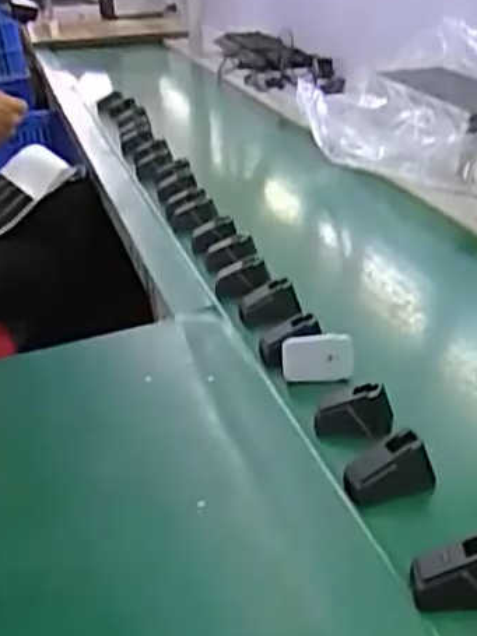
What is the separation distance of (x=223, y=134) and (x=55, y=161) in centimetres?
74.6

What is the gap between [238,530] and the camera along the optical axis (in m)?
0.592

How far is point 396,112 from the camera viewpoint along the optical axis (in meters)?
1.502

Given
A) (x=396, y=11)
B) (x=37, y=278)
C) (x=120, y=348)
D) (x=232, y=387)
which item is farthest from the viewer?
(x=396, y=11)

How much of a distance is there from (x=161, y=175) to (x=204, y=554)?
3.161 ft

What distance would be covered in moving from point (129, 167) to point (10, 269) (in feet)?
0.988

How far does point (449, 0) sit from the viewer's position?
1693mm

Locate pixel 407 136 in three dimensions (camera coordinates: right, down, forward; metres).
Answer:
(0.273, -0.282, 1.342)

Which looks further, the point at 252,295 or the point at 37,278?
the point at 37,278

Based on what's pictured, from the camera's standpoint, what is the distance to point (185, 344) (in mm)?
862

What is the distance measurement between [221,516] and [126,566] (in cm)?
8.2

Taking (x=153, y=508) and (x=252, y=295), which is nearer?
(x=153, y=508)

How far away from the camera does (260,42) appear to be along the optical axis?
2.525 meters

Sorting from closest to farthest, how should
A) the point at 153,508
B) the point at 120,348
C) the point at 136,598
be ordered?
the point at 136,598
the point at 153,508
the point at 120,348

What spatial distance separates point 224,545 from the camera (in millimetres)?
581

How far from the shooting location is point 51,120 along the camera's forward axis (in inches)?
96.49

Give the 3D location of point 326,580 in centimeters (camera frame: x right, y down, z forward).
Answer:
(6.0, 18.1, 52.7)

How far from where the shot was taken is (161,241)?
1.236 m

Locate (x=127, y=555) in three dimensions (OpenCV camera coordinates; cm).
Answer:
(-8.7, 18.6, 60.7)

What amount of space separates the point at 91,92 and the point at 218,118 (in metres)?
0.484

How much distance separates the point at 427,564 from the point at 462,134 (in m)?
0.929

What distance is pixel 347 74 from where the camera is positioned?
211.2cm
